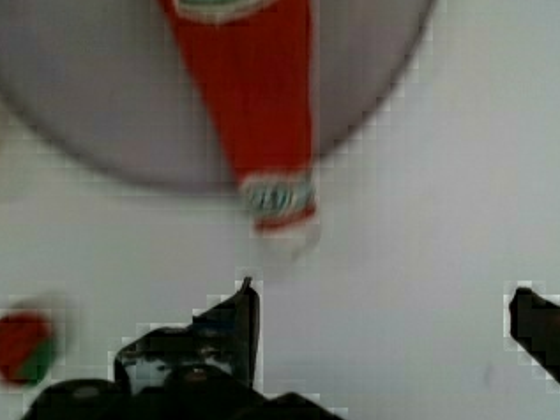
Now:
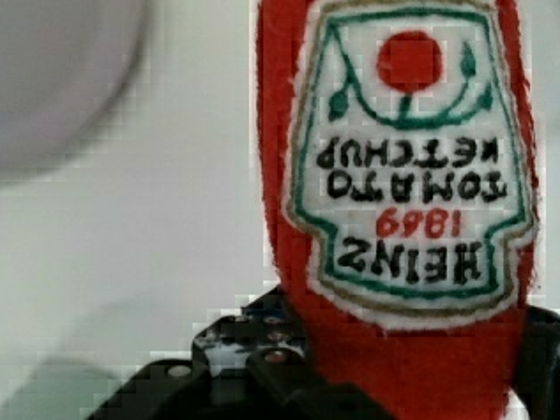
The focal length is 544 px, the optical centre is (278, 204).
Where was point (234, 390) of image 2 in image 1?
on the gripper
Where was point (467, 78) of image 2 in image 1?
out of view
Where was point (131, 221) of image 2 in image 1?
out of view
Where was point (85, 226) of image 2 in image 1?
out of view
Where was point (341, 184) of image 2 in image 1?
out of view
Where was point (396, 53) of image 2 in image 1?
out of view
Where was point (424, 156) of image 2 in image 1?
out of view
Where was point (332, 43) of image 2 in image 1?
out of view
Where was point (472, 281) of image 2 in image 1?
moved
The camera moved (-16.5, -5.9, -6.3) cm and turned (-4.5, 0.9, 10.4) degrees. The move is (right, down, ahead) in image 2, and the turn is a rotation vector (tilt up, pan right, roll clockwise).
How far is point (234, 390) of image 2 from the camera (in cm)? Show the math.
Match in image 1: it moves with the camera, so can't triangulate
Depth by eye ≈ 10.7 cm
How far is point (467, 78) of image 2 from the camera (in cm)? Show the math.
Match in image 1: out of view, so can't triangulate
Depth by eye ≈ 12.5 cm
